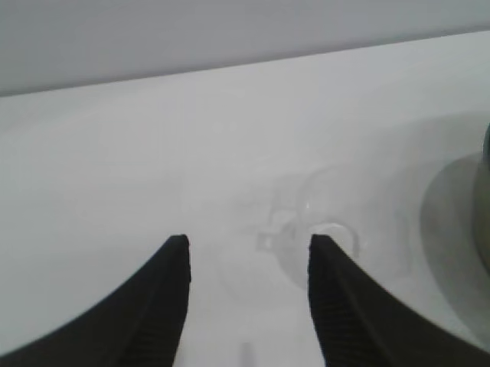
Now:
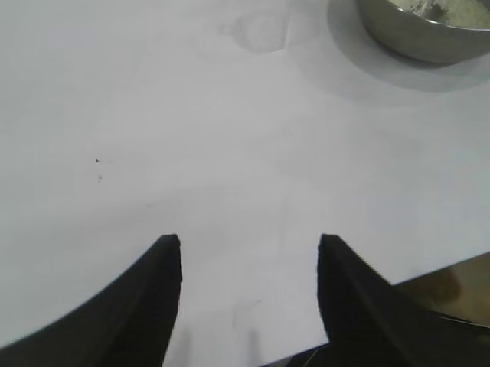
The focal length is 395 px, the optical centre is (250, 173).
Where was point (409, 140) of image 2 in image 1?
out of view
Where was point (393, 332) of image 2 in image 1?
on the gripper
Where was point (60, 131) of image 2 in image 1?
out of view
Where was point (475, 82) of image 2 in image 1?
out of view
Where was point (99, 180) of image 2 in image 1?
out of view
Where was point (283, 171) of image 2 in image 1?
out of view
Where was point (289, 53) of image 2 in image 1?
hidden
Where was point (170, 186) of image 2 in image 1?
out of view
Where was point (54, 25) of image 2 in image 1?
[27, 218]
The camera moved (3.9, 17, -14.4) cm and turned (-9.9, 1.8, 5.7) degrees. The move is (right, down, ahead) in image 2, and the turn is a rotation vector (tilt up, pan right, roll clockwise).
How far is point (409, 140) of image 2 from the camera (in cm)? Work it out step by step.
Match in image 1: out of view, so can't triangulate
Depth: about 39.1 cm
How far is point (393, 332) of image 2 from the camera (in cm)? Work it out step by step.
Match in image 1: it moves with the camera, so can't triangulate
Depth: about 7.2 cm
